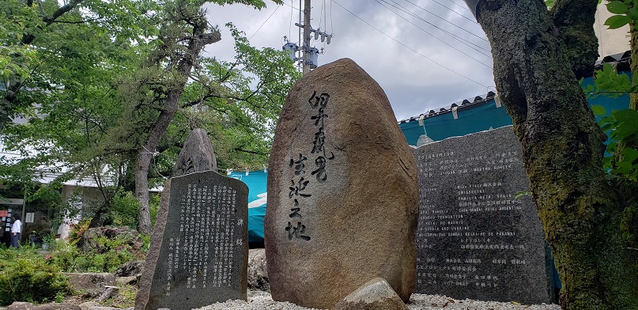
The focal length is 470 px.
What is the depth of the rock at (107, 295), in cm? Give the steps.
Edge pixels: (96, 300), (118, 287)
Physical span ≈ 40.4 cm
Span in pixels = √((118 − 96)² + (300 − 287)²) = 26 px
Distance = focal length × physical span ÷ span in pixels = 470 × 40.4 ÷ 26 = 730.3 cm
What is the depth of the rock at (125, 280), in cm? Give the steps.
Edge pixels: (115, 280), (138, 280)
Physical span ≈ 40.3 cm
Span in pixels = 138 − 115 = 23 px
Distance = focal length × physical span ÷ span in pixels = 470 × 40.3 ÷ 23 = 823.5 cm
